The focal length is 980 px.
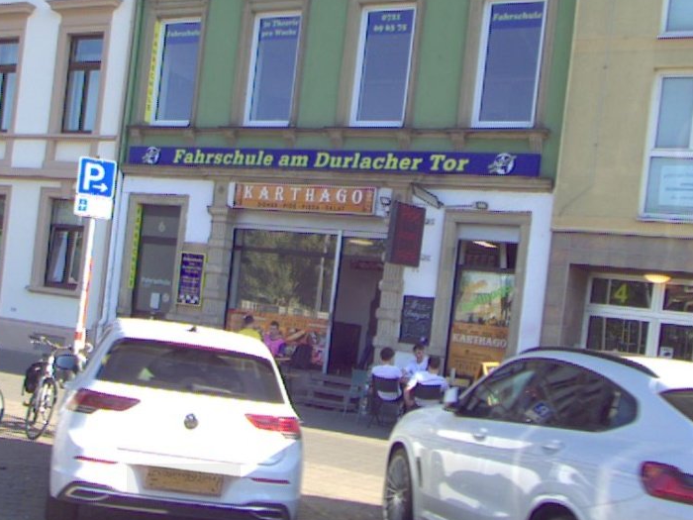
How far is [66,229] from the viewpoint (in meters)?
21.2

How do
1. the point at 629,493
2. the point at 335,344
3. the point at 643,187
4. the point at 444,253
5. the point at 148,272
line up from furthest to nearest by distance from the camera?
the point at 148,272, the point at 335,344, the point at 444,253, the point at 643,187, the point at 629,493

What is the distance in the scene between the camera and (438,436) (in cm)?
712

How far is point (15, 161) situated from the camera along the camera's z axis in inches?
860

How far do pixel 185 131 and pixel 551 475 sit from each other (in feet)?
50.1

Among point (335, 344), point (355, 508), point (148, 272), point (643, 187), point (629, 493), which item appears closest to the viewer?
point (629, 493)

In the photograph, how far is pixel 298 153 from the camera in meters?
18.3

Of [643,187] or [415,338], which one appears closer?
[643,187]

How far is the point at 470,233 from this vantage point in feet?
55.5

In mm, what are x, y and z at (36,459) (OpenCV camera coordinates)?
(-3064, 1884, 9374)

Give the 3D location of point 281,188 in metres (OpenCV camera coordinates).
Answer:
(-1.23, -1.26, 18.29)

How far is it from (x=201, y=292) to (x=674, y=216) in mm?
8811

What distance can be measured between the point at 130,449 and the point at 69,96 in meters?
17.0

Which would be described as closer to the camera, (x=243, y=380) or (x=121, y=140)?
(x=243, y=380)

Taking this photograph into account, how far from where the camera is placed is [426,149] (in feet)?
56.5

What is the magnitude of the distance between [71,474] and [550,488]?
9.63 feet

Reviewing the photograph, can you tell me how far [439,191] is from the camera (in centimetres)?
1709

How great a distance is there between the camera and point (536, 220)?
1623cm

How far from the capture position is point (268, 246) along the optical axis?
2189 cm

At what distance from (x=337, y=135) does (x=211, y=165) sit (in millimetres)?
2767

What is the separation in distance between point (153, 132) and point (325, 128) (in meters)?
3.94

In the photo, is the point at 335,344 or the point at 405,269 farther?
the point at 335,344

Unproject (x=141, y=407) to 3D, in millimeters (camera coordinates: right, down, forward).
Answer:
(-1308, 901, 6089)
